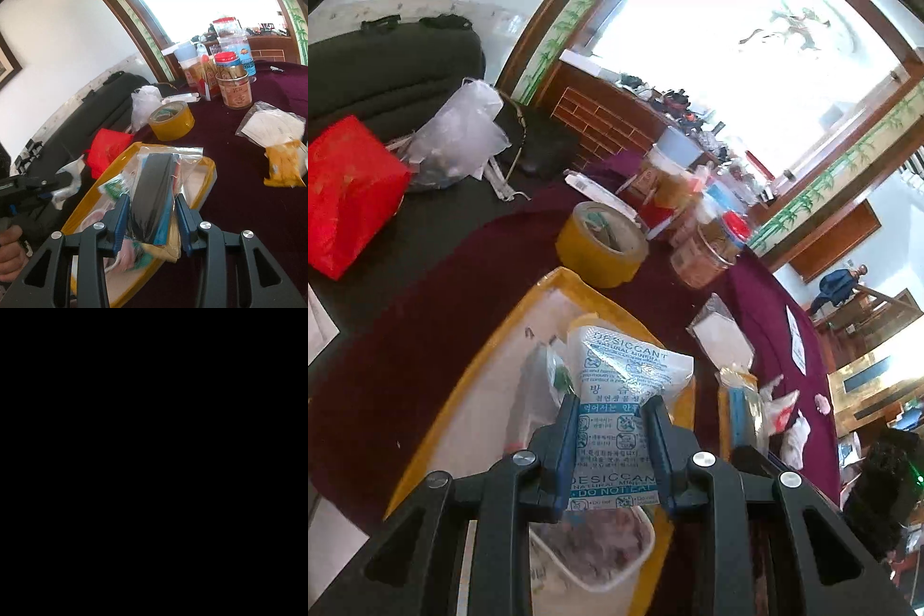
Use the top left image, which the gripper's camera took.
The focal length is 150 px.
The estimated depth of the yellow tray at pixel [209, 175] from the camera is 18.4 cm.
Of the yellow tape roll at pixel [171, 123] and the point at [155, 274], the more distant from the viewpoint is the yellow tape roll at pixel [171, 123].
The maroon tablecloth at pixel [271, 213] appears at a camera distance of 13.1 cm.
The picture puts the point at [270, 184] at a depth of 14.9 cm.
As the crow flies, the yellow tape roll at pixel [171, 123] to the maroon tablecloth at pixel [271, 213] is 25.4 cm.
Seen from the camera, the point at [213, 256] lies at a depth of 4.9 cm.
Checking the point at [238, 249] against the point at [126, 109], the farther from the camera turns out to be the point at [126, 109].
